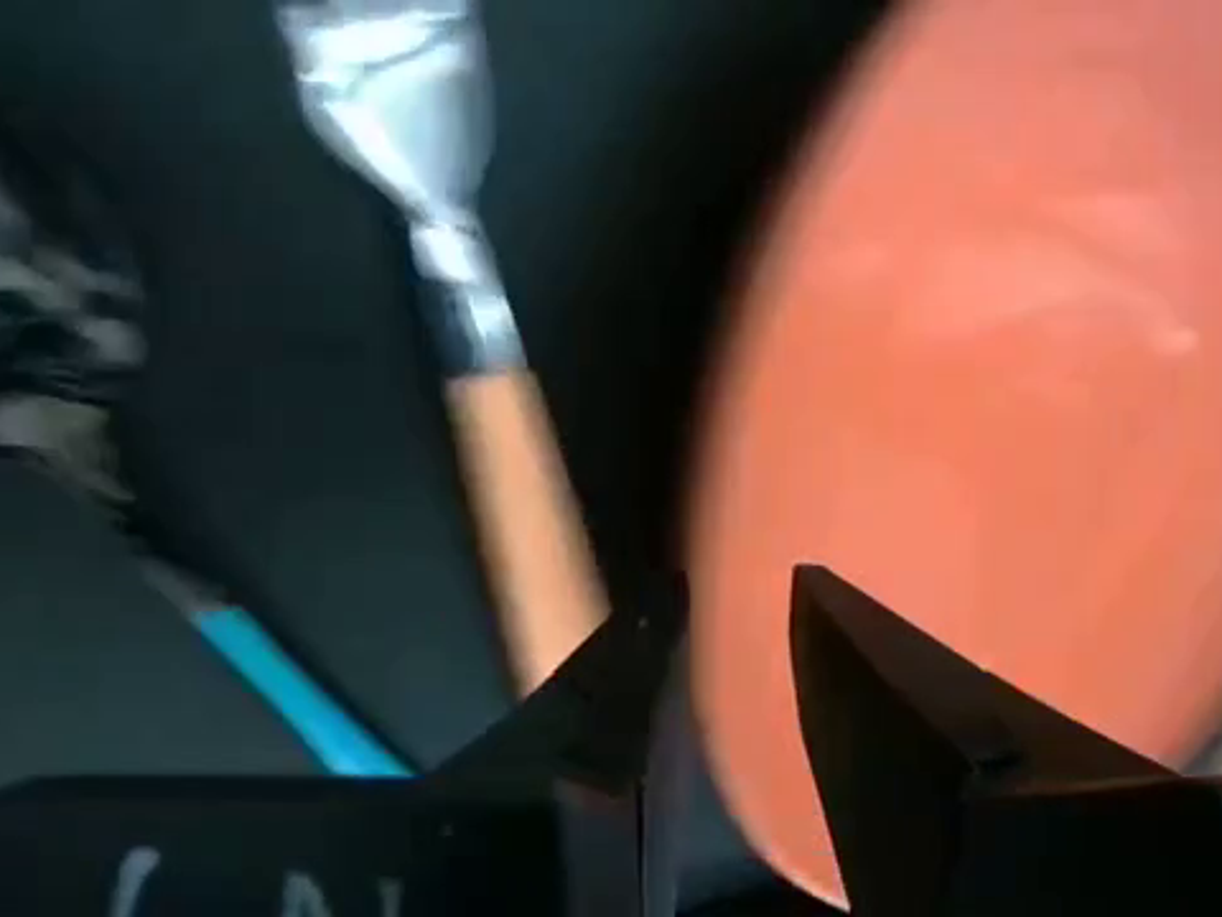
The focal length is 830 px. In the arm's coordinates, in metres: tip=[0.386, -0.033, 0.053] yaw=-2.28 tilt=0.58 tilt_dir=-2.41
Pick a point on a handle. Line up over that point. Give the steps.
Handle: pixel (528, 518)
Going straight down, the gripper lands at: (562, 478)
Offset right in the image ≈ -0.007 m
Offset up in the image ≈ -0.005 m
Image right, in the arm's axes = (cos(yaw), sin(yaw)) = (cos(-2.28), sin(-2.28)) = (-0.651, -0.759)
Image up, in the arm's axes = (-sin(yaw), cos(yaw)) = (0.759, -0.651)
Move = offset right × image right + offset up × image up = -0.007 × (-0.651, -0.759) + (-0.005) × (0.759, -0.651) = (0.001, 0.009) m
Target = tip + move = (0.386, -0.033) + (0.001, 0.009) = (0.387, -0.024) m
Distance to move = √(0.001² + 0.009²) = 0.009 m
Lined up already (within 0.02 m)? 0.009 < 0.02, so yes
